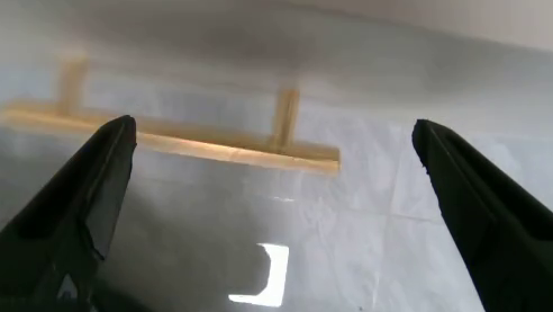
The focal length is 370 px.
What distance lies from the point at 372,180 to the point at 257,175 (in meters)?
0.190

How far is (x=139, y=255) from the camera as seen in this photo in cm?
62.9

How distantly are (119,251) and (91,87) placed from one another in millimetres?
282

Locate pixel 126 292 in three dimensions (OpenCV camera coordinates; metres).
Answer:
(-0.268, 0.241, 0.646)

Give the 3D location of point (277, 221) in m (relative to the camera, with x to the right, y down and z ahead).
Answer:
(-0.002, 0.109, 0.635)

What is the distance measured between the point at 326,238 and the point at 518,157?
346 mm

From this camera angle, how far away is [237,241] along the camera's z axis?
63.8 cm

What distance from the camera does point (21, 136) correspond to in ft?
1.856

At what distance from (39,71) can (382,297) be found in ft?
2.284

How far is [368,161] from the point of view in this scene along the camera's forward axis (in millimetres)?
618

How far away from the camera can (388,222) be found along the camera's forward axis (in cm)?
65.1

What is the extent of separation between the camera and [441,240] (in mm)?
668

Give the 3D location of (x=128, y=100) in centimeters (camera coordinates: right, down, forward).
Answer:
(-23.9, -8.9, 57.1)

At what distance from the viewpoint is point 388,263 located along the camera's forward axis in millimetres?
668

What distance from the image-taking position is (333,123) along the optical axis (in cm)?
60.2

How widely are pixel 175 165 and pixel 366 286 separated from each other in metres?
0.396

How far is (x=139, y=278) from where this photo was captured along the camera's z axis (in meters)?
0.641

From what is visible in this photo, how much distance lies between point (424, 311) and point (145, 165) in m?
0.555
